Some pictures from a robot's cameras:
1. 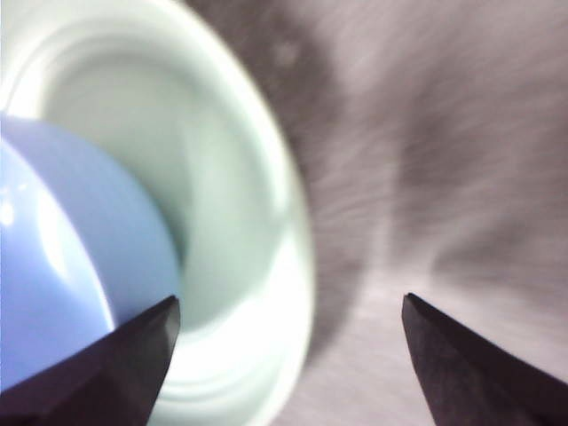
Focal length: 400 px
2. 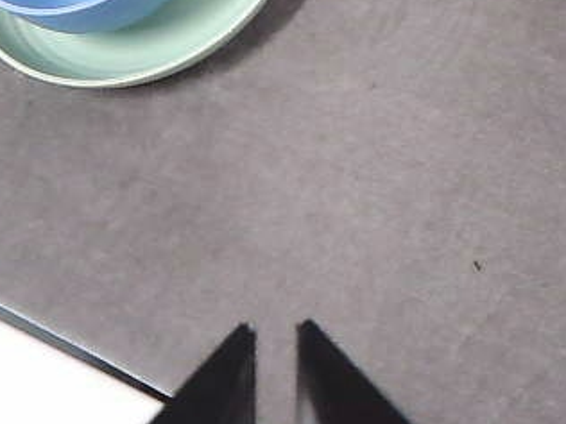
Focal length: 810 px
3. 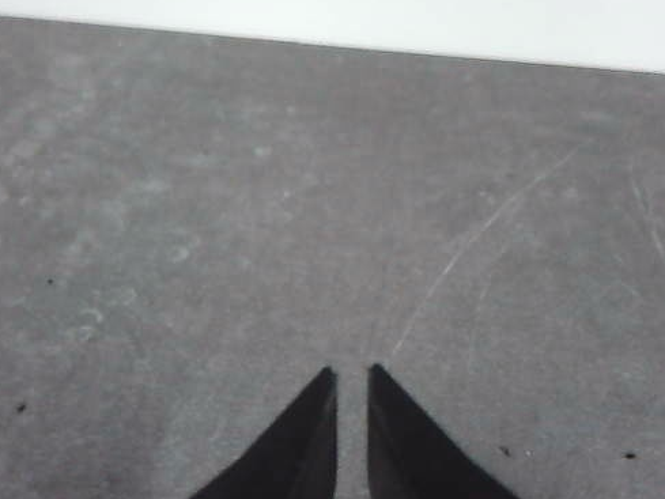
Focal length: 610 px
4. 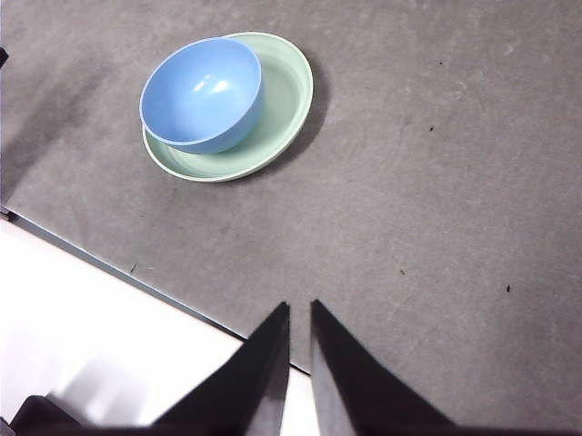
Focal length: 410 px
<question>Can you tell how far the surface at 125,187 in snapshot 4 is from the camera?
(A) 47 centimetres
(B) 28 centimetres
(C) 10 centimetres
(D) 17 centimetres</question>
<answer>A</answer>
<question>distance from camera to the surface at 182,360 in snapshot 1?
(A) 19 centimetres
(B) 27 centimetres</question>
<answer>A</answer>
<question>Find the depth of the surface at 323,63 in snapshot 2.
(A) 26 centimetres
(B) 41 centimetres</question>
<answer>B</answer>
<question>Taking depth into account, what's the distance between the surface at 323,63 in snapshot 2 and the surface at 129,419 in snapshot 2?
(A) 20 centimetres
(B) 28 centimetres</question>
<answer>A</answer>
